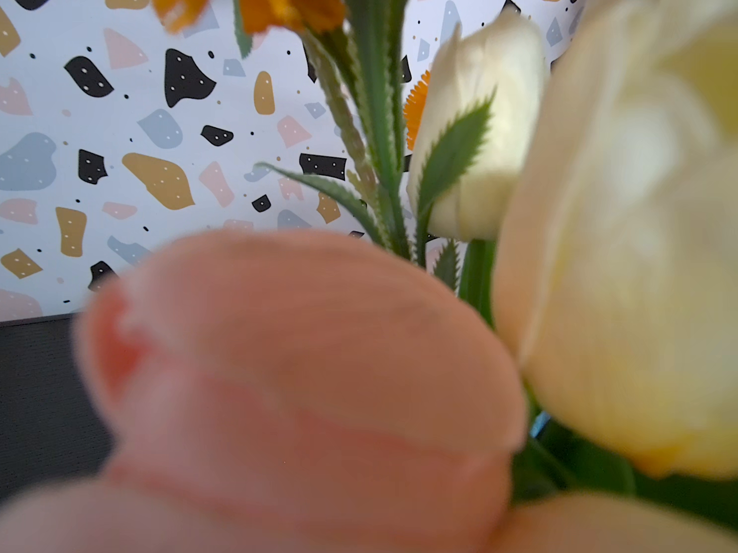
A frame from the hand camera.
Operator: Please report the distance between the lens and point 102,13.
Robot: Roughly 26.5 cm from the viewpoint.
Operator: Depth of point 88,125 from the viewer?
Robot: 29.5 cm from the camera.
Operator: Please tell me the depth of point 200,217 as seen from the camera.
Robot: Approximately 35.9 cm.
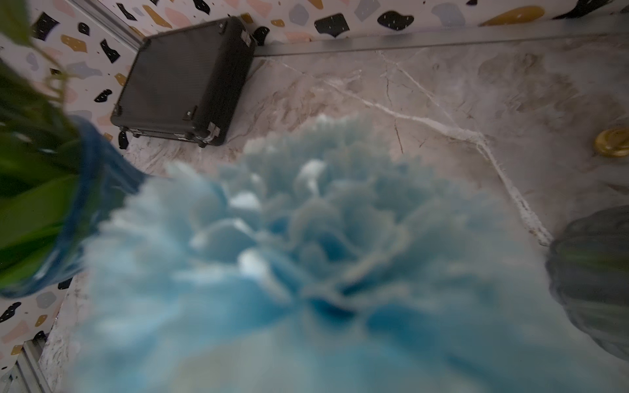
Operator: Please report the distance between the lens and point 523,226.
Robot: Roughly 20.5 cm from the viewpoint.
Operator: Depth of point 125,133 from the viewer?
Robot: 60.4 cm from the camera.
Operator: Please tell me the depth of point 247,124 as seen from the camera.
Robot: Approximately 38.9 cm.
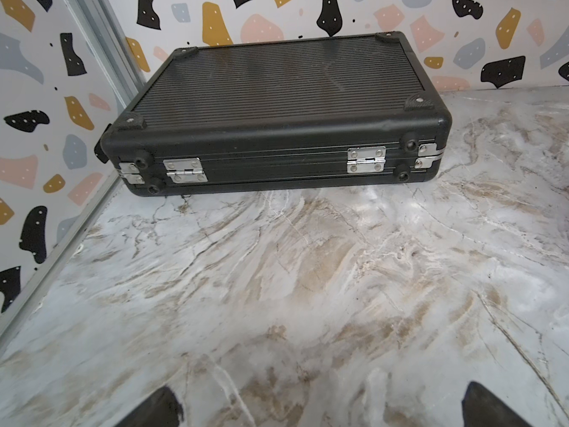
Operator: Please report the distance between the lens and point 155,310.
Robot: Roughly 21.9 cm from the viewpoint.
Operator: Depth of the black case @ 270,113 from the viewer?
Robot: 26.3 cm from the camera.
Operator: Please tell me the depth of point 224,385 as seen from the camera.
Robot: Approximately 17.1 cm.
